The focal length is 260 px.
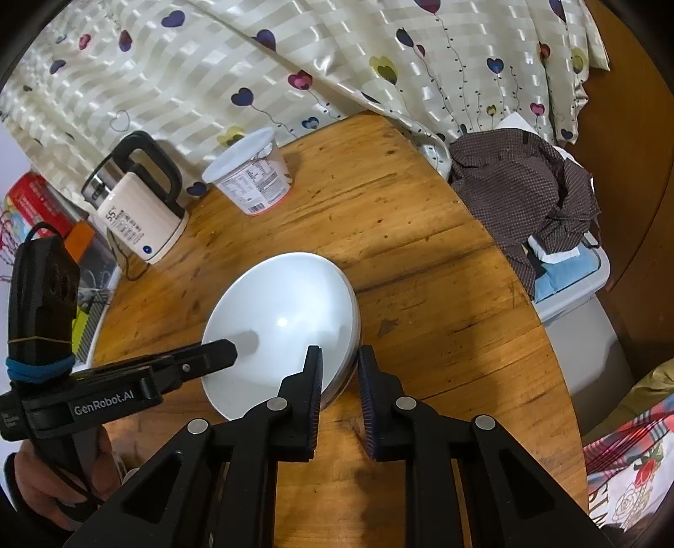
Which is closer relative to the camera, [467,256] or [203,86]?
[467,256]

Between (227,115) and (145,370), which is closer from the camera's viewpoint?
(145,370)

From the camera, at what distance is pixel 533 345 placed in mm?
129

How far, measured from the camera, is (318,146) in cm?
40.6

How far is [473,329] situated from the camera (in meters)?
0.153

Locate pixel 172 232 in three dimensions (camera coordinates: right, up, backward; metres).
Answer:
(-0.328, 0.108, -0.434)

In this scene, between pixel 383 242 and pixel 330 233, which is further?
pixel 330 233

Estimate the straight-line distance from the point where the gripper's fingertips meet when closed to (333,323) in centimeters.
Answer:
3.4

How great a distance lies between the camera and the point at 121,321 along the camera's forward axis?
39.1 centimetres

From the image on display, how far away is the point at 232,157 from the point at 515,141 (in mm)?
544

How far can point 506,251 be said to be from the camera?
0.444 m

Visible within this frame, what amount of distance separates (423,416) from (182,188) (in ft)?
2.055

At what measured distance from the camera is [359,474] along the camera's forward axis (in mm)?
132

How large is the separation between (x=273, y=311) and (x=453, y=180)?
51.6 cm

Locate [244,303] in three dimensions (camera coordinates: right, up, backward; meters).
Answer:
(-0.067, -0.013, -0.181)

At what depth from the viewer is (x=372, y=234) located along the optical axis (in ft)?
0.775

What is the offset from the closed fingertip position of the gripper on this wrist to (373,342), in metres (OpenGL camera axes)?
(0.025, -0.003, -0.051)

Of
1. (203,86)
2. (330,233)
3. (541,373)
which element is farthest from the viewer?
(203,86)

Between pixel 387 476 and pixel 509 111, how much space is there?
81.0cm

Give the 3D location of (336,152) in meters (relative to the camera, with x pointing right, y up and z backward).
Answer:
(0.001, 0.207, -0.363)

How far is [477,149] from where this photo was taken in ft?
1.490

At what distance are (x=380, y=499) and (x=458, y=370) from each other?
3.80 inches

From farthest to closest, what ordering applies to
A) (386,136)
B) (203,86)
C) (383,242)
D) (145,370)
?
(203,86), (386,136), (383,242), (145,370)

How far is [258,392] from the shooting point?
152mm

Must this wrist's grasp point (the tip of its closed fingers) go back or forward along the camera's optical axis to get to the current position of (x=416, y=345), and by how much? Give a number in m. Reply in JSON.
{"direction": "forward", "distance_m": 0.036}

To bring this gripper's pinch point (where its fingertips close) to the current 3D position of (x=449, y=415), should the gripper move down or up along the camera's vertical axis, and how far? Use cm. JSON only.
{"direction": "down", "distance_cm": 4.2}

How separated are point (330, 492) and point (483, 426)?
125 millimetres
